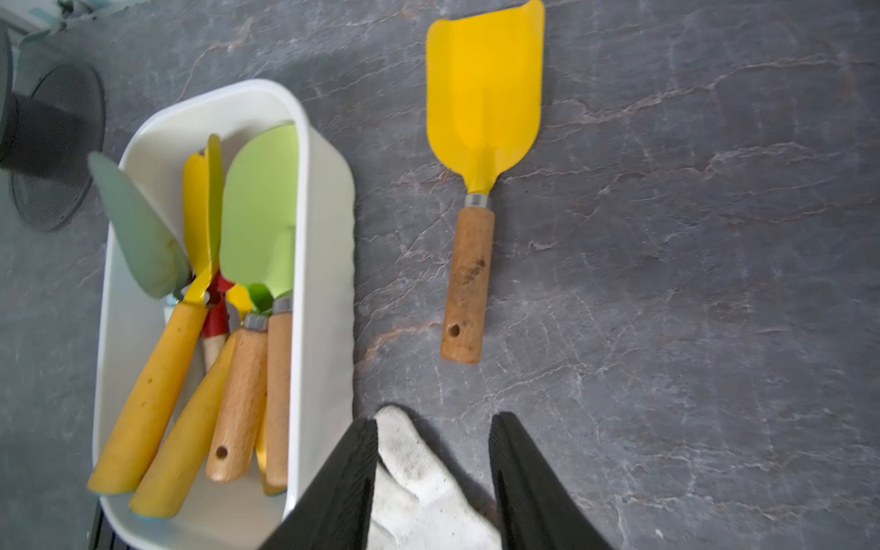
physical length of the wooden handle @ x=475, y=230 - 0.080 m
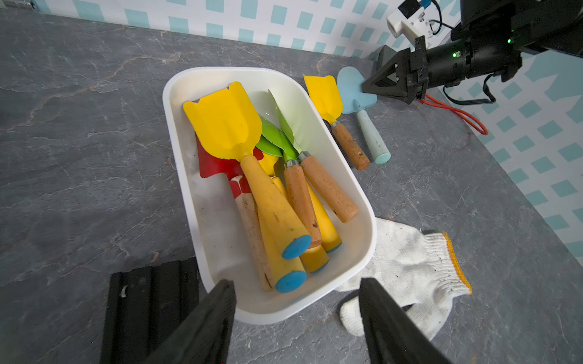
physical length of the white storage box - 0.244 m
